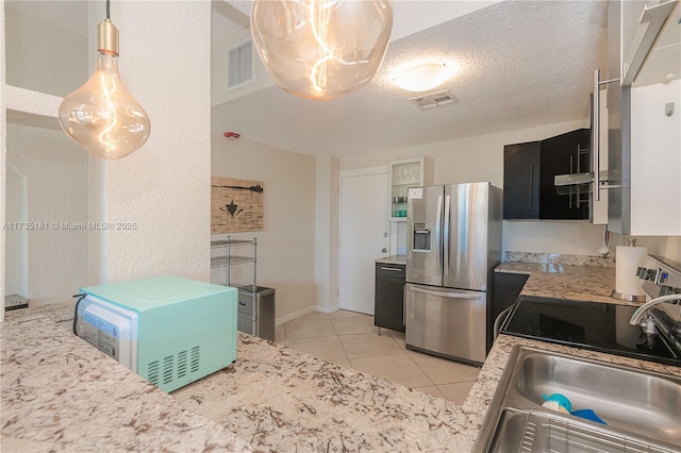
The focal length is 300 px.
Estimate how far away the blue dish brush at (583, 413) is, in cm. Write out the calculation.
Opposite edges: (544, 402), (606, 422)
True size across the line of sight ≈ 18.8 cm
Size in the image = √((606 - 544)² + (422 - 402)²) = 65 px
Distance = focal length × true size / size in the image = 300 × 18.8 / 65 = 86.8 cm
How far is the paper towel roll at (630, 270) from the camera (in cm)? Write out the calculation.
Opposite edges: (632, 246), (630, 295)
True size across the line of sight ≈ 26.5 cm
Size in the image = √((632 - 630)² + (295 - 246)²) = 49 px
Distance = focal length × true size / size in the image = 300 × 26.5 / 49 = 162.2 cm
